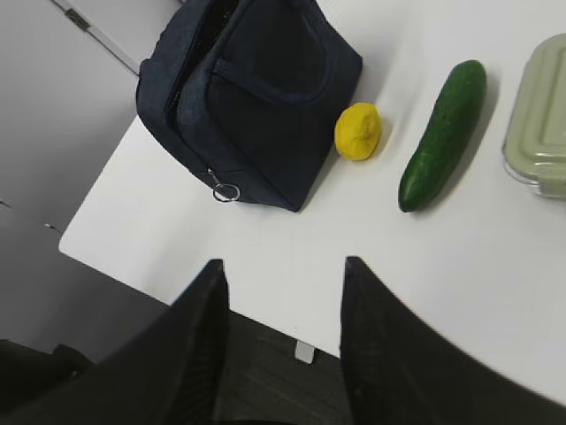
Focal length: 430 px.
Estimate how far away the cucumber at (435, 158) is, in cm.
42.7
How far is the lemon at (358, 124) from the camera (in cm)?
48.4
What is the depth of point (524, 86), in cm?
35.5
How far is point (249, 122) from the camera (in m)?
0.424
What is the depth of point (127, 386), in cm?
6.4
